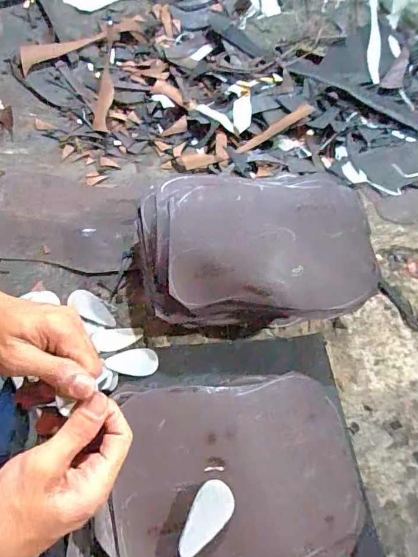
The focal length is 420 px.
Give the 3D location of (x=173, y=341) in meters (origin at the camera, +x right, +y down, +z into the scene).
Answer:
(-0.053, 0.081, 0.583)

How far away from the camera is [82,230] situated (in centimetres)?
60.1

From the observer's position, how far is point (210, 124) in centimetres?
75.4

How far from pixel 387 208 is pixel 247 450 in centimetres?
43.5

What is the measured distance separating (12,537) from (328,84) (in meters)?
0.815

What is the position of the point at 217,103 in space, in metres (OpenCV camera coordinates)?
(0.013, -0.339, 0.776)

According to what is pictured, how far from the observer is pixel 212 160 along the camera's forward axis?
72.5 cm

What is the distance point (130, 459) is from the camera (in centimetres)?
48.4

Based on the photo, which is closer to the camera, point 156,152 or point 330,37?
point 156,152

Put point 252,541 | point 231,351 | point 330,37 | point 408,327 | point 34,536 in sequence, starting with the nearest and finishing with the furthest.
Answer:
point 34,536, point 252,541, point 231,351, point 408,327, point 330,37

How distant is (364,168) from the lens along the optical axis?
0.740 m

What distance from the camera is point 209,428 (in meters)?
0.507

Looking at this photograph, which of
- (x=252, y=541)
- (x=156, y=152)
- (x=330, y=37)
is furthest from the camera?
(x=330, y=37)

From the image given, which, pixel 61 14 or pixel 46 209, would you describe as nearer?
pixel 46 209

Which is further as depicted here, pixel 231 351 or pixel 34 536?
pixel 231 351

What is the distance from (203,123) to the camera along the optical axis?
75.7cm

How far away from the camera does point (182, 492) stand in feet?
1.566

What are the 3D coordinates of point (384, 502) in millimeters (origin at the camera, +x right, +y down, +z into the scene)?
(198, 256, 575)

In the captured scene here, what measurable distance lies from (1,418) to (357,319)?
486 millimetres

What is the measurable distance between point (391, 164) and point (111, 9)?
0.646m

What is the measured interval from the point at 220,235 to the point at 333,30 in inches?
22.68

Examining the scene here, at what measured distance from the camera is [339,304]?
0.553m

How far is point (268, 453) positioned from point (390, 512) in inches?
6.85
